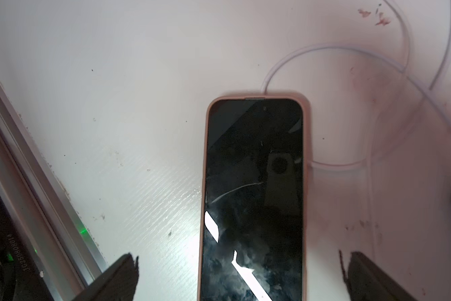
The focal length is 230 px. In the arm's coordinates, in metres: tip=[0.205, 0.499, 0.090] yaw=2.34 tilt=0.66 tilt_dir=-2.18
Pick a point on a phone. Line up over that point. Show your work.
Phone: pixel (256, 146)
Where the gripper would land: (252, 233)
Gap right in the picture ≈ 0.003 m
Gap up in the picture ≈ 0.057 m
Picture right, in the arm's axes = (cos(yaw), sin(yaw)) = (cos(2.34), sin(2.34)) = (-0.696, 0.718)
Picture up, in the arm's axes = (-sin(yaw), cos(yaw)) = (-0.718, -0.696)
Move = gap right × picture right + gap up × picture up = 0.003 × (-0.696, 0.718) + 0.057 × (-0.718, -0.696) = (-0.043, -0.038) m
Goal = tip + move = (0.205, 0.499) + (-0.043, -0.038) = (0.162, 0.461) m
Distance to move = √((-0.043)² + (-0.038)²) = 0.057 m
Lined up before moving (within 0.02 m)? 0.057 ≥ 0.02, so no
